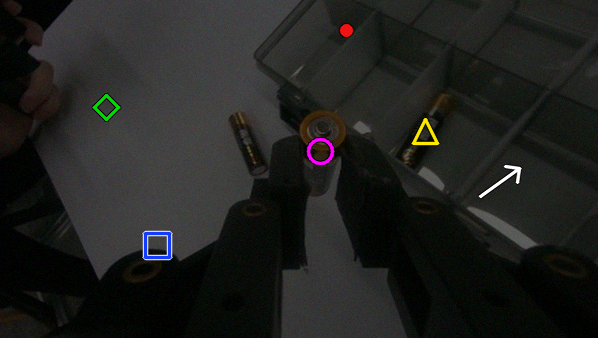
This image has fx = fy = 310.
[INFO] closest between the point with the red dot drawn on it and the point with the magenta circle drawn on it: point with the magenta circle drawn on it
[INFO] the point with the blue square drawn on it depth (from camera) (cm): 23.1
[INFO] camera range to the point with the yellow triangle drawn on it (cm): 17.3
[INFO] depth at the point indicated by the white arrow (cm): 16.1
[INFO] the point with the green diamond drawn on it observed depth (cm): 30.7
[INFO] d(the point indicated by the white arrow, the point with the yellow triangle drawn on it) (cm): 5.1
